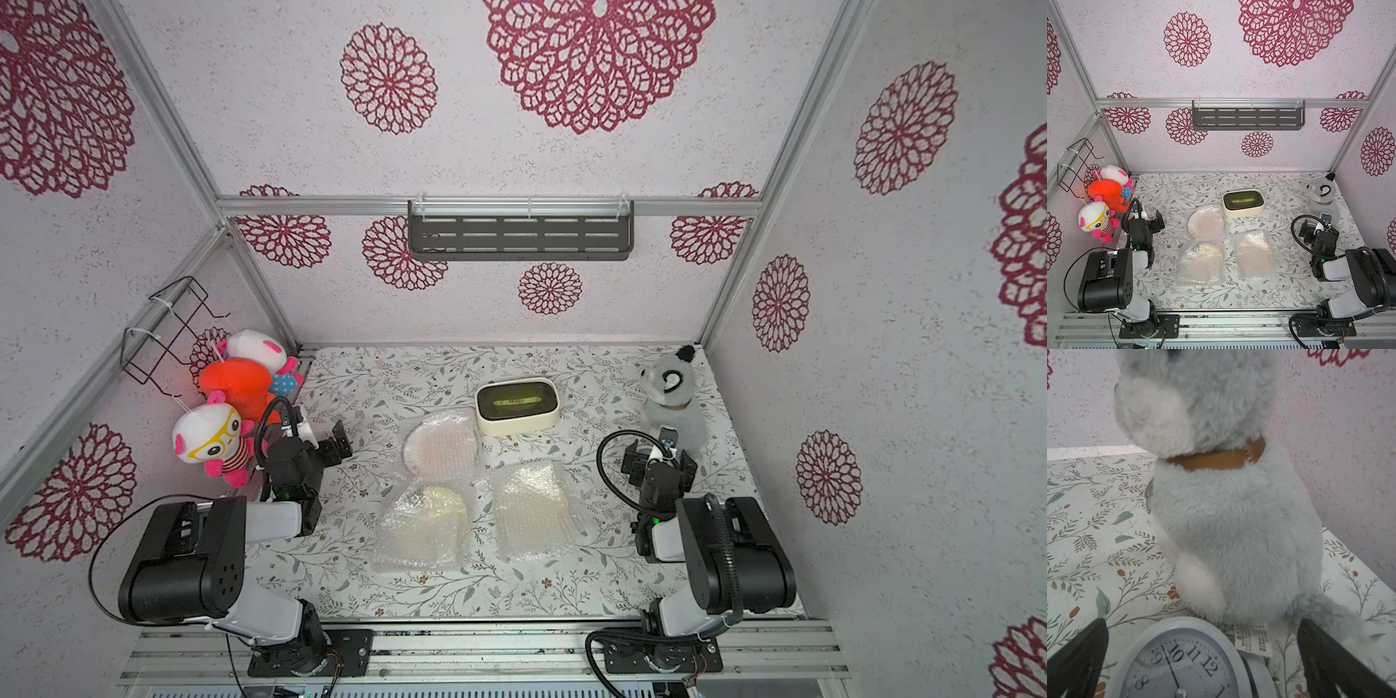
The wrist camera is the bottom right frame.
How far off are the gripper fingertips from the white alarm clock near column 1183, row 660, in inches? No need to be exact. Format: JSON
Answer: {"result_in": 2}
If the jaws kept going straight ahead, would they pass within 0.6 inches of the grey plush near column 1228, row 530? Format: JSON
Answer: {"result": false}
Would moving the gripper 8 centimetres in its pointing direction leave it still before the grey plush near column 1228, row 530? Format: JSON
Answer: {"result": false}
